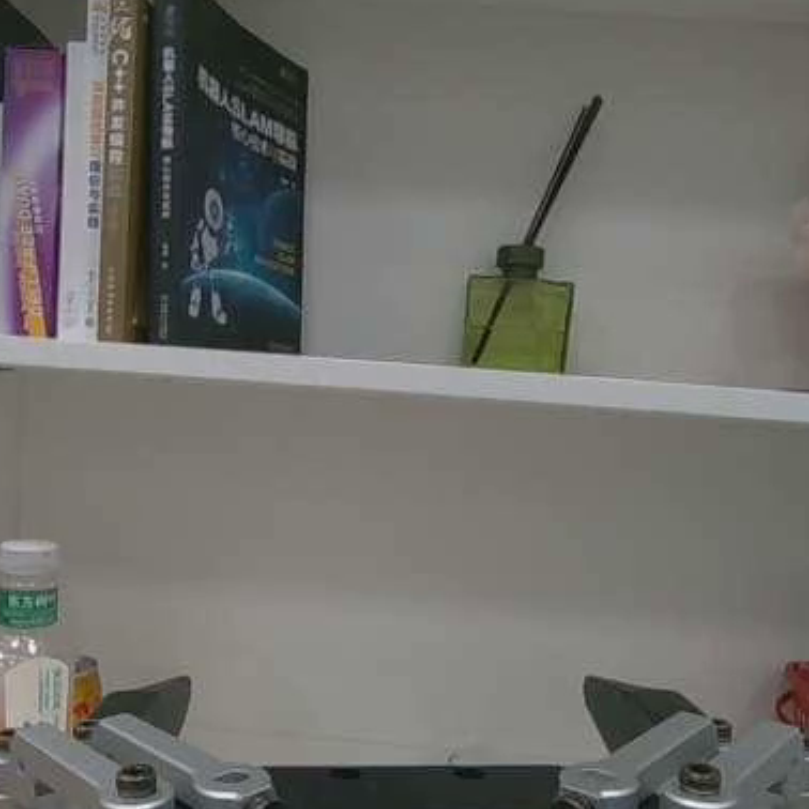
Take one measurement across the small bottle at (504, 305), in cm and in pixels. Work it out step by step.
Physical size ≈ 8.5 cm
Endpoints: (468, 303), (570, 311)
Size in the image = √((570 − 468)² + (311 − 303)²) = 102 px
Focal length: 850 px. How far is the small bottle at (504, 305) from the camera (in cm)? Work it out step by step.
Distance = focal length × physical size / size in the image = 850 × 8.5 / 102 = 70.8 cm
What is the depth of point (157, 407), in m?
0.77
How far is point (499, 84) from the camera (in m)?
0.72
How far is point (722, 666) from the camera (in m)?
0.77
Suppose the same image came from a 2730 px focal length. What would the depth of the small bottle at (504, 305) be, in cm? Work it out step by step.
Distance = focal length × physical size / size in the image = 2730 × 8.5 / 102 = 227.5 cm
